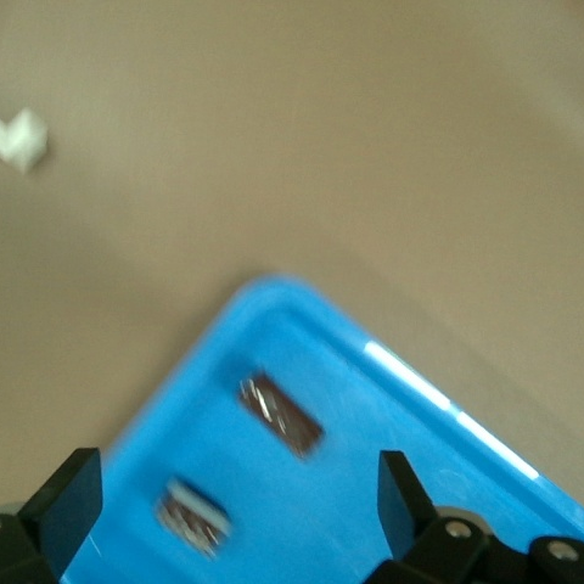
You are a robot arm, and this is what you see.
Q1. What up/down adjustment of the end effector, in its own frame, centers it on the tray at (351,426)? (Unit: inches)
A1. 1.8 in down

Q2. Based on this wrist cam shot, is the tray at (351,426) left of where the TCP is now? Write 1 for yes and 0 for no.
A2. 0

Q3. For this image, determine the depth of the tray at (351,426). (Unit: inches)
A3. 13.4 in

